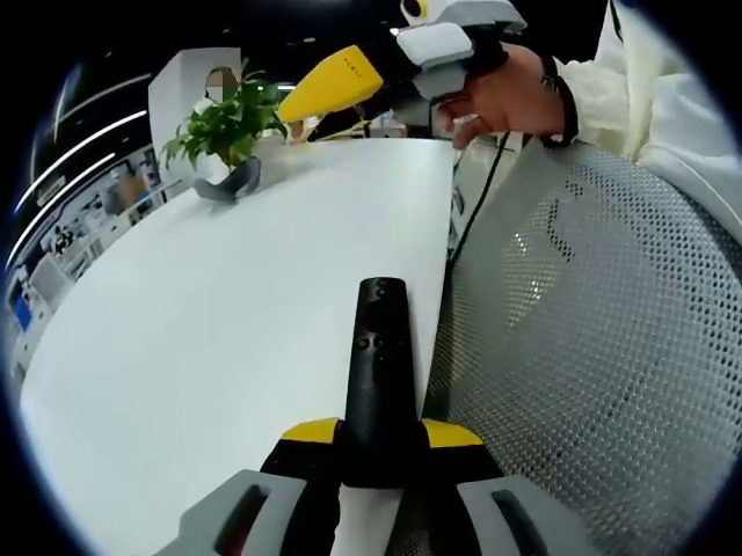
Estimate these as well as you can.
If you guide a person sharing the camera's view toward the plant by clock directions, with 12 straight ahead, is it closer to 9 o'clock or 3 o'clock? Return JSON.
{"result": "9 o'clock"}

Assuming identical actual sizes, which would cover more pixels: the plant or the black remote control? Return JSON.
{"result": "the black remote control"}

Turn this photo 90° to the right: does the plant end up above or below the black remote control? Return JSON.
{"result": "above"}

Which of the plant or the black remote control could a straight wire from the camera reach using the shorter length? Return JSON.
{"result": "the black remote control"}

